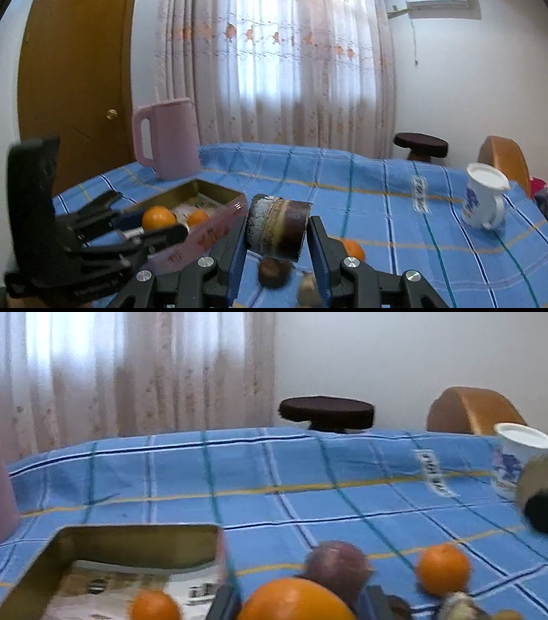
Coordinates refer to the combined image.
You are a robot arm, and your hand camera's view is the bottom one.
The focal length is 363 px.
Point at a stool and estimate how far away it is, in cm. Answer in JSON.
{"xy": [327, 411], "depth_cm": 210.3}
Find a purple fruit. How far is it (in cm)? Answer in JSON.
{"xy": [338, 566], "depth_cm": 24.7}
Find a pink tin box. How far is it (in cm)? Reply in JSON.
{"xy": [96, 549], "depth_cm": 27.7}
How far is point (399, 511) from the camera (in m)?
0.420
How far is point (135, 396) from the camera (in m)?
1.314
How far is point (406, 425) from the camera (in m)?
2.546
